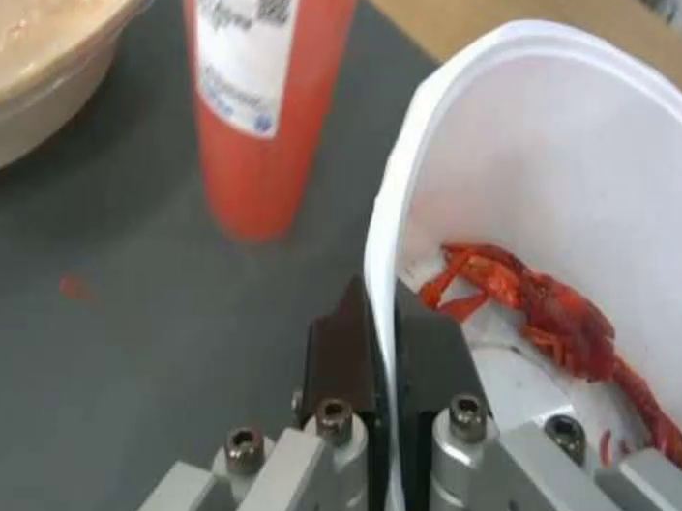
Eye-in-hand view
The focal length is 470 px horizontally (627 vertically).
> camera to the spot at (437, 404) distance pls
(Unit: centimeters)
9.4
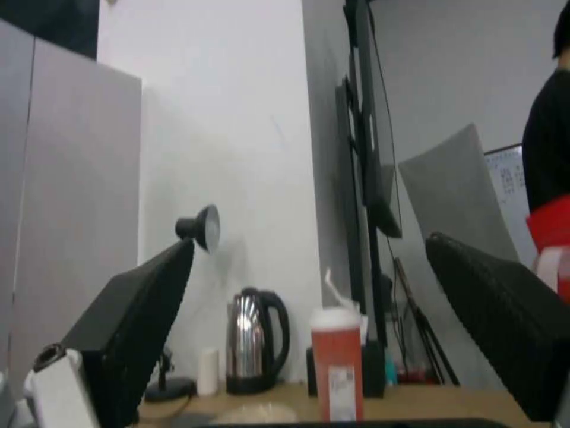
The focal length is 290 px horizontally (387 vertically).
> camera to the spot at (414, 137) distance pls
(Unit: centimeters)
294.8
